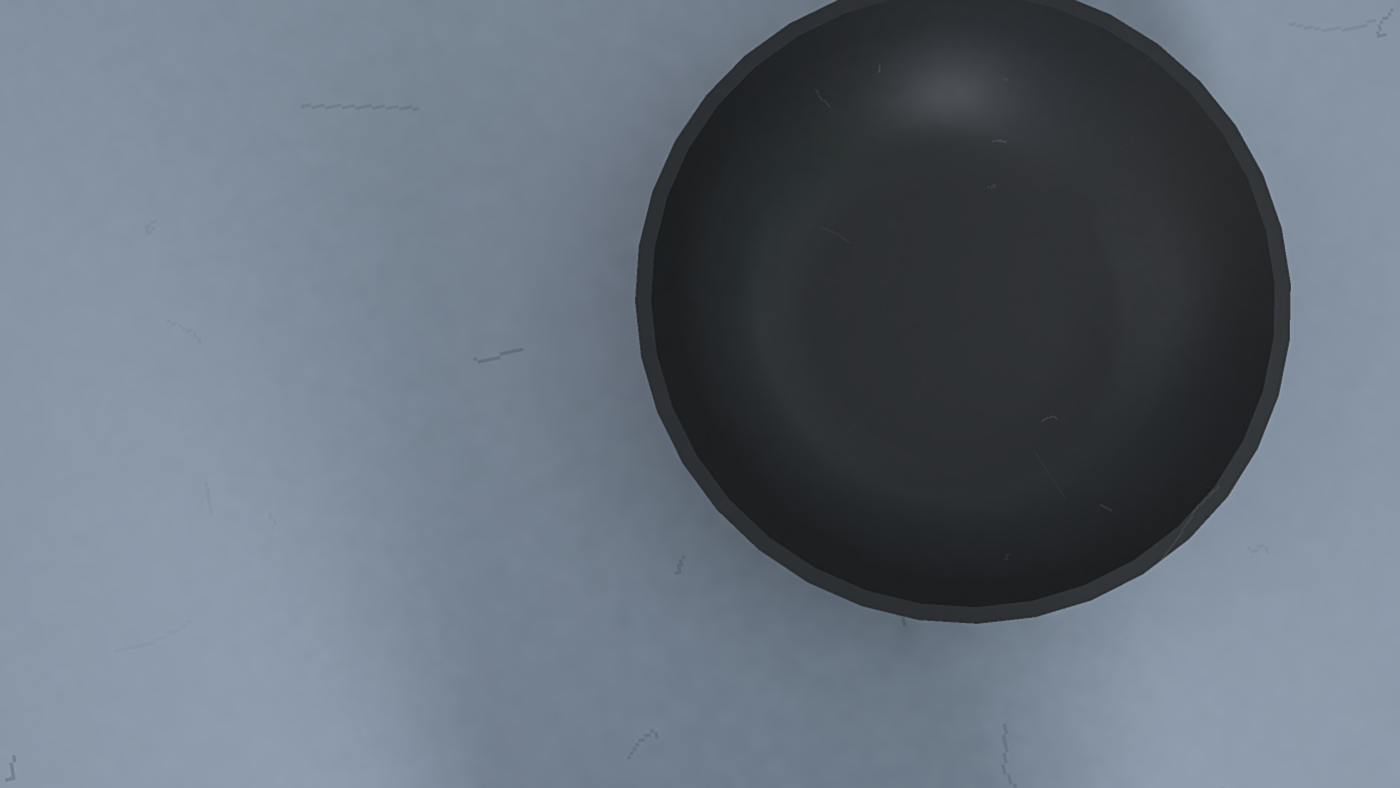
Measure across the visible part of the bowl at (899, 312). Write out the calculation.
Real size ≈ 12.1 cm
Edge pixels: (636, 312), (1289, 312)
Size in pixels = 1289 − 636 = 653 px
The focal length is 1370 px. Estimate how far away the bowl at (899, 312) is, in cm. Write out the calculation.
Depth = focal length × real size / size in pixels = 1370 × 12.1 / 653 = 25.4 cm
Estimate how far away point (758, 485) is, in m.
0.261
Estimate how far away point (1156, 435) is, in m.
0.266
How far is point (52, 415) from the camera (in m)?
0.283
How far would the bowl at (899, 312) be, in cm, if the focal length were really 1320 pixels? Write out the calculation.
Depth = focal length × real size / size in pixels = 1320 × 12.1 / 653 = 24.5 cm
